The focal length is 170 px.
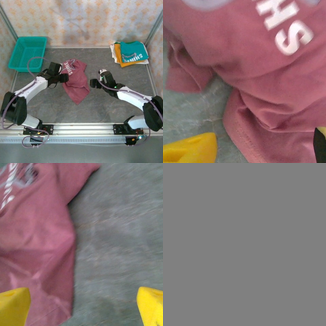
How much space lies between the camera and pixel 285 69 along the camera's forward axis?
151 millimetres

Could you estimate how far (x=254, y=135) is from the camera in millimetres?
177

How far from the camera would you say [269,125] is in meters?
0.173

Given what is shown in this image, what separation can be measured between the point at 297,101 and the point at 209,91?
3.74 inches

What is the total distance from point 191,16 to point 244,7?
4.7 centimetres

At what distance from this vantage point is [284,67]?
15.0 centimetres

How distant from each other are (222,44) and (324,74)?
0.341ft

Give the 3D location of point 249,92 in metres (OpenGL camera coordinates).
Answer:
(0.004, -0.010, -0.154)

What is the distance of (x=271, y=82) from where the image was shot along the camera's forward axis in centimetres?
15.1

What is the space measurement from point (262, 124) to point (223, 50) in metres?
0.087

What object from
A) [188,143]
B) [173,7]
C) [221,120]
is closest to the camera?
[188,143]

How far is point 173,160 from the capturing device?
0.250ft

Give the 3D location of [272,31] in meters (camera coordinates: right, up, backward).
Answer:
(0.026, 0.046, -0.152)

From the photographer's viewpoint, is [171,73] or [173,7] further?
[171,73]

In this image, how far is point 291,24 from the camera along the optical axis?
151 millimetres

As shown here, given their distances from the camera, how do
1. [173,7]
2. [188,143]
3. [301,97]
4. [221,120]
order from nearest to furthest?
1. [188,143]
2. [173,7]
3. [301,97]
4. [221,120]

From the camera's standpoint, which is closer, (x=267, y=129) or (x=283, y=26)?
(x=283, y=26)

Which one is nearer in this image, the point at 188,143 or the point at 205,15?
the point at 188,143

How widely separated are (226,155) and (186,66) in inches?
4.03

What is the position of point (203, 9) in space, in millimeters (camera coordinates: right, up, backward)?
(-35, 61, -143)

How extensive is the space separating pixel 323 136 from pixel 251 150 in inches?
4.55

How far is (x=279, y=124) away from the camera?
0.181 m

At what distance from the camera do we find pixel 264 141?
18.1 cm
